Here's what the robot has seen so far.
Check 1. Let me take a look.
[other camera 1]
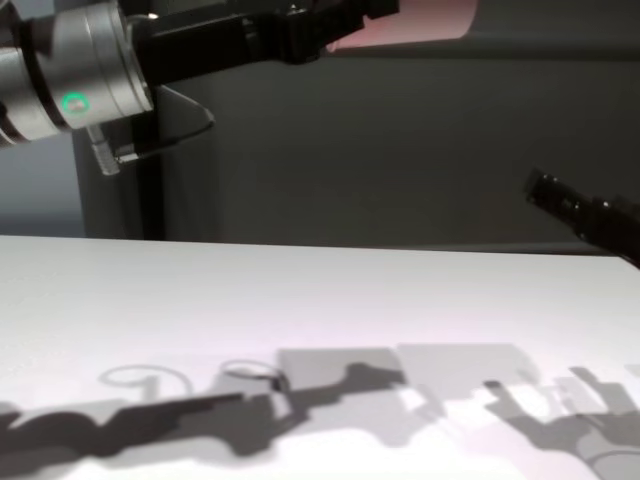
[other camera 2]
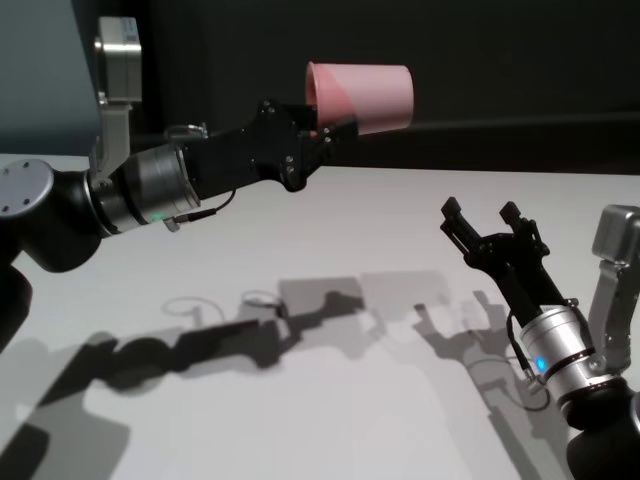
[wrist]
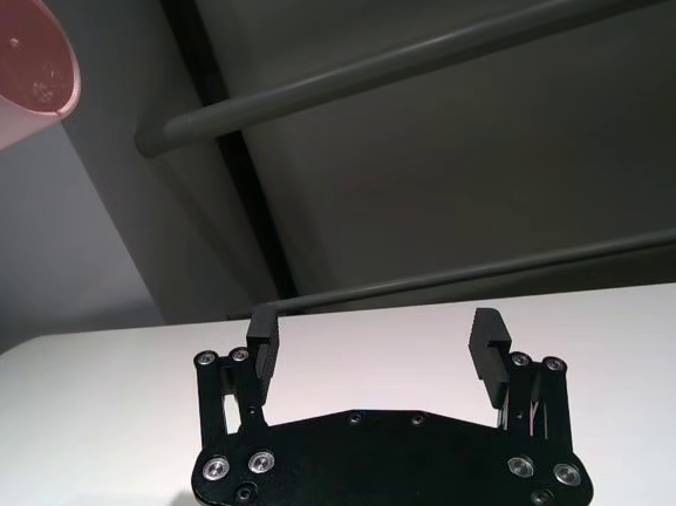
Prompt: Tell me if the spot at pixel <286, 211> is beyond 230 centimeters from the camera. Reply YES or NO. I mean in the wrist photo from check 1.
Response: NO

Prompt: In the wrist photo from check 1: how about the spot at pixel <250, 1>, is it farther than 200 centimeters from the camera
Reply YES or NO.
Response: NO

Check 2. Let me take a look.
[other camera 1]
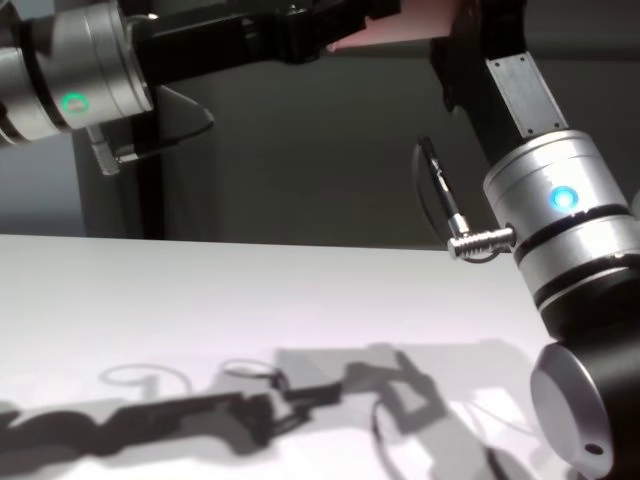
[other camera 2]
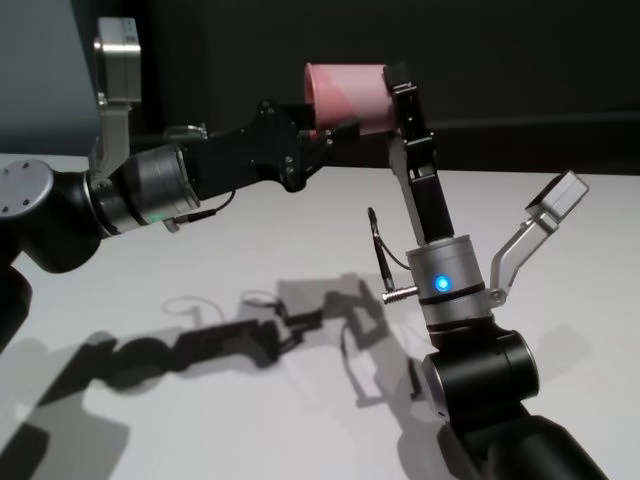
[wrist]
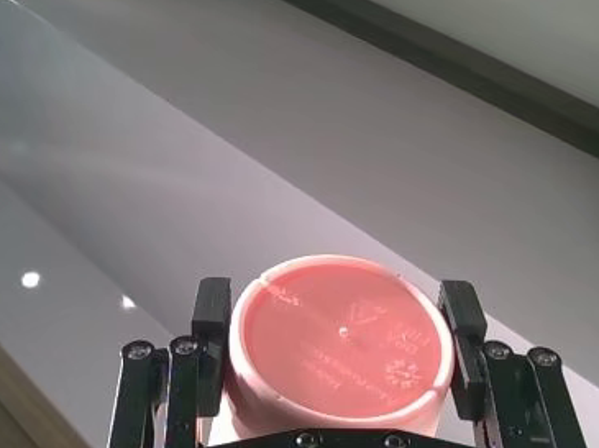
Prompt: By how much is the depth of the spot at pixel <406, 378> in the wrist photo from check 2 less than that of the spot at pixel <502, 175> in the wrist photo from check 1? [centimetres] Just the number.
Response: 72.0

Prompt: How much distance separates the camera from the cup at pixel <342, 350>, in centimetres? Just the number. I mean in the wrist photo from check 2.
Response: 14.9

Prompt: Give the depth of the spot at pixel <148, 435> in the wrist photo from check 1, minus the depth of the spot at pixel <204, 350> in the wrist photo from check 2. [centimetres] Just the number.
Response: 26.6

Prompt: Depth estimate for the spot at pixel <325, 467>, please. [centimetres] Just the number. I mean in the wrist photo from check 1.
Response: 10.4

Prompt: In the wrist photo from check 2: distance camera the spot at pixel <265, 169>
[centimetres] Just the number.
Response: 79.5

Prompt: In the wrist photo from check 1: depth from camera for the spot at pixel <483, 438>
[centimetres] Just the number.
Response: 11.3

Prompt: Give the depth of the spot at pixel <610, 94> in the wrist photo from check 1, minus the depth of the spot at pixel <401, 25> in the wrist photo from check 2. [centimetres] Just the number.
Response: -28.7

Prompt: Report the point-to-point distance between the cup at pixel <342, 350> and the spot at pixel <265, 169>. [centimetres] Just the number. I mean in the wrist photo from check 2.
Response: 65.4

